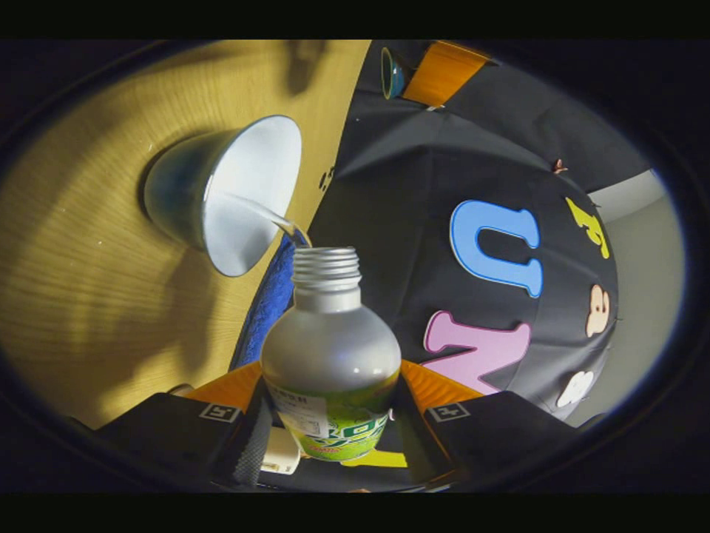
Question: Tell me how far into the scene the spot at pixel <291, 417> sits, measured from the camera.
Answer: I'd say 8.5 cm.

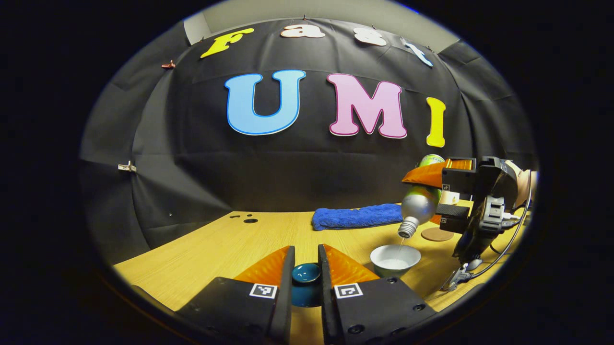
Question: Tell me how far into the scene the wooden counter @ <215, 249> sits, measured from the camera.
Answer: I'd say 27.8 cm.

